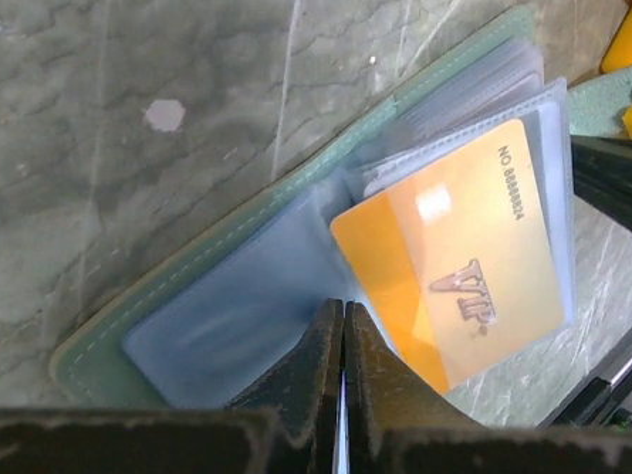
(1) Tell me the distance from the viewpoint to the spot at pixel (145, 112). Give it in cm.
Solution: 10.7 centimetres
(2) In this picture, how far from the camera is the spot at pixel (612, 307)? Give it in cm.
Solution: 31.7 centimetres
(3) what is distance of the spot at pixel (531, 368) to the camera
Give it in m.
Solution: 0.268 metres
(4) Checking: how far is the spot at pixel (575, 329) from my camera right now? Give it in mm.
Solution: 291 millimetres
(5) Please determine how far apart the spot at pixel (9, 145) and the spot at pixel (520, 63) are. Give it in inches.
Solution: 5.1 inches
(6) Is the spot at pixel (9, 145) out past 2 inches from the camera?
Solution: yes
